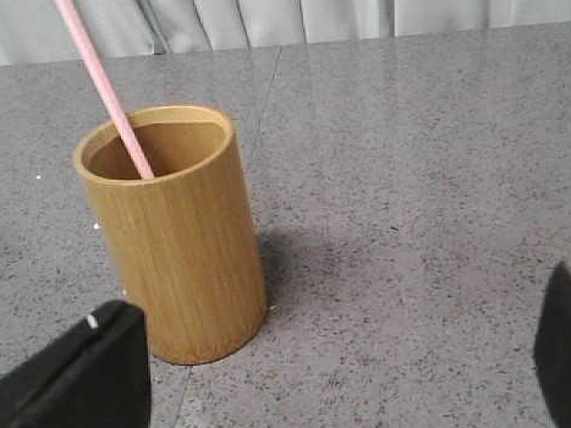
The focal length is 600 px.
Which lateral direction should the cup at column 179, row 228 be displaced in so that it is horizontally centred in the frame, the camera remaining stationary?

Right.

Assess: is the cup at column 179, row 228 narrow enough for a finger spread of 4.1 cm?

No.

